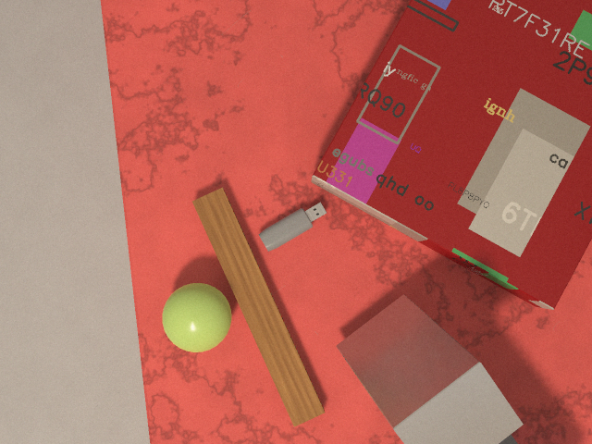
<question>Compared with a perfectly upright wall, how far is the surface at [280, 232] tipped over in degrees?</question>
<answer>90 deg</answer>
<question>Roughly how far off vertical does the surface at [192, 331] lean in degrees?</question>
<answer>70 deg</answer>
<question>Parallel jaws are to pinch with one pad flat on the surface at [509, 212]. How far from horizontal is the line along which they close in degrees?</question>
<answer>90 deg</answer>
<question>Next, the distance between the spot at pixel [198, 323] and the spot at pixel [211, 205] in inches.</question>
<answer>3.1 inches</answer>
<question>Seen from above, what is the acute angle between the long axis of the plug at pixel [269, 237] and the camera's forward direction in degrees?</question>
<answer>60 deg</answer>
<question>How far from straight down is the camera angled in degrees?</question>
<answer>4 deg</answer>
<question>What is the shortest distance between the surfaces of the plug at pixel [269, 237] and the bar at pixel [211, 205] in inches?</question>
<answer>0.3 inches</answer>
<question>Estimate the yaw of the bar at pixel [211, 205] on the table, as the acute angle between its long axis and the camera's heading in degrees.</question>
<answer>25 deg</answer>
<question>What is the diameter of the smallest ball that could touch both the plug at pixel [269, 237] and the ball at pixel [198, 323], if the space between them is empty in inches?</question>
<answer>1.6 inches</answer>
